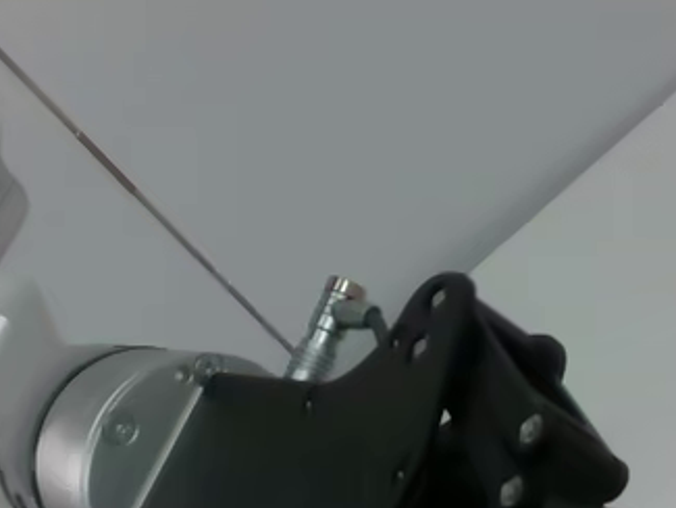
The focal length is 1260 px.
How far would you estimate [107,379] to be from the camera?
0.292 m

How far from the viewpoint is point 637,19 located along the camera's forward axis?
29.61 inches

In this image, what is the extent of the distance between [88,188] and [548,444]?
54.2cm

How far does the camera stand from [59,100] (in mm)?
672

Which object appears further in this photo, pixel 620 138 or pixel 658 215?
pixel 620 138

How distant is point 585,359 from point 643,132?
18.2 cm

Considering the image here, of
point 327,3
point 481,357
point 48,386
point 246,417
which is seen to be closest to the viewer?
point 481,357

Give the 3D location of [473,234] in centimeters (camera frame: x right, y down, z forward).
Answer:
(8.3, -1.2, 77.1)

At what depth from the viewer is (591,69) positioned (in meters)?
0.755

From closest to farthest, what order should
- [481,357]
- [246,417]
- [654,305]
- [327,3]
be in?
[481,357], [246,417], [654,305], [327,3]

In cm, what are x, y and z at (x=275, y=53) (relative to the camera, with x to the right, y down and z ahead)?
(-3.4, -10.9, 69.7)

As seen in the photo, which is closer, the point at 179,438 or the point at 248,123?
the point at 179,438

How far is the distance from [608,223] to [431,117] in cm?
12.1

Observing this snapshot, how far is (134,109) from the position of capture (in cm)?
68.5

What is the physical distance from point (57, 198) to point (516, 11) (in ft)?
0.915

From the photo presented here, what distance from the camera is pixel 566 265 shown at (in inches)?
27.08

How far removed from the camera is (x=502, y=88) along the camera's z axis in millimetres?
743

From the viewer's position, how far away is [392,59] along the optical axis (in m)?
0.718

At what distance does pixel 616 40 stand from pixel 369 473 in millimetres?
592

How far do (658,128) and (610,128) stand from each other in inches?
1.67

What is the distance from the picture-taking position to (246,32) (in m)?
0.688

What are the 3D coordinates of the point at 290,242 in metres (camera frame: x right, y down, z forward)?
(-0.028, -0.007, 0.739)

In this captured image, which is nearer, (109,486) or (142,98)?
(109,486)
